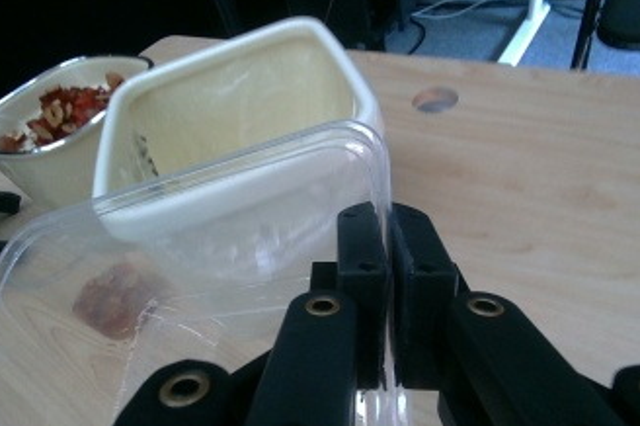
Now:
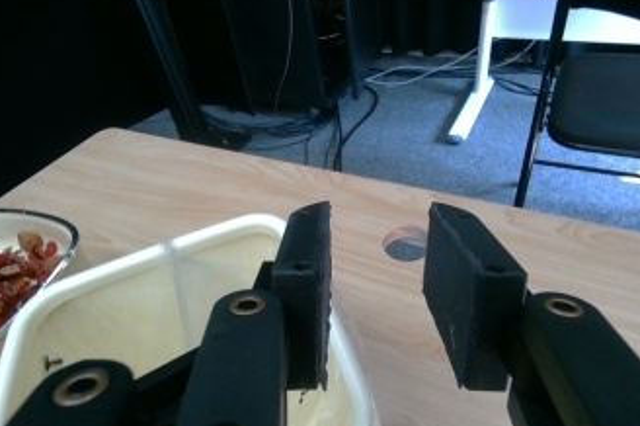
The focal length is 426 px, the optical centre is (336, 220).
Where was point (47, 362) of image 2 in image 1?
[136, 138]
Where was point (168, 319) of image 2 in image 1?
[226, 118]
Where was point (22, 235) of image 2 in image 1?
[109, 74]
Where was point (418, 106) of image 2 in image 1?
[467, 38]
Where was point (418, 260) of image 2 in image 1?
[444, 111]
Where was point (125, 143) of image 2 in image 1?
[183, 46]
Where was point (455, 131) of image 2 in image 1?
[505, 60]
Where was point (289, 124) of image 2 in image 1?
hidden
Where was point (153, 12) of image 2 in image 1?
out of view
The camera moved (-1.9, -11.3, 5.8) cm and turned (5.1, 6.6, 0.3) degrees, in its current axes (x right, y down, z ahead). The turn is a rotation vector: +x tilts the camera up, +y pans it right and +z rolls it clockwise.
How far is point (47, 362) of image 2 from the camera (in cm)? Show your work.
Same point in image 1: (136, 138)
Lens distortion: small
With the camera's turn undone = (136, 138) rotated by (-5.1, -6.6, -0.3) degrees = (75, 174)
Shift in y = 174 - 362 = -188 px
Pixels from centre = 174 - 220 = -46 px
Depth = (focal length * move down - pixels from centre * move ahead) / shift = (426 * (-11.3) - (-46) * 5.8) / (-188) = (-4813.8 - (-266.8)) / (-188) = -4547 / (-188) = 24.2 cm
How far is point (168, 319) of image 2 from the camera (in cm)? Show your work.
Same point in image 1: (226, 118)
Lens distortion: small
With the camera's turn undone = (226, 118) rotated by (-5.1, -6.6, -0.3) degrees = (174, 155)
Shift in y = 155 - 319 = -164 px
Pixels from centre = 155 - 220 = -65 px
Depth = (focal length * move down - pixels from centre * move ahead) / shift = (426 * (-11.3) - (-65) * 5.8) / (-164) = (-4813.8 - (-377)) / (-164) = -4436.8 / (-164) = 27.1 cm
